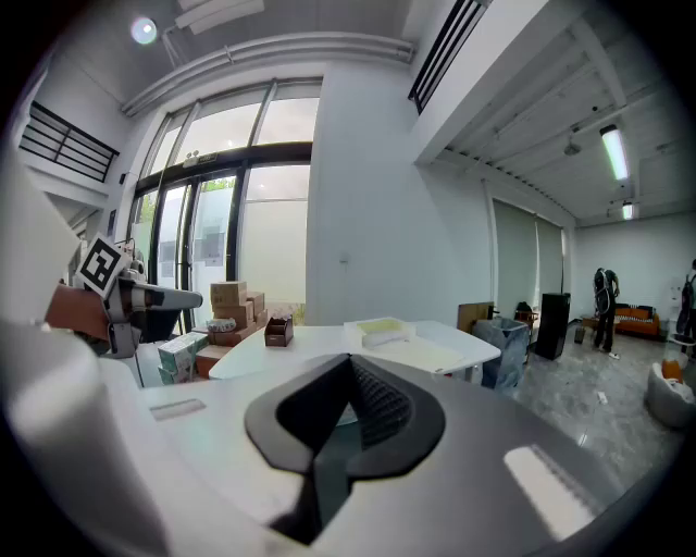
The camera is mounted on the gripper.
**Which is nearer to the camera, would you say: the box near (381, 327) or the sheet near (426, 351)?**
the sheet

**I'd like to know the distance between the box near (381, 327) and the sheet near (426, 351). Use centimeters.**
around 35 centimetres

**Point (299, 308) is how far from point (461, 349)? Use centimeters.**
around 168 centimetres

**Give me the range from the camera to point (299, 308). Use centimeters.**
around 188 centimetres

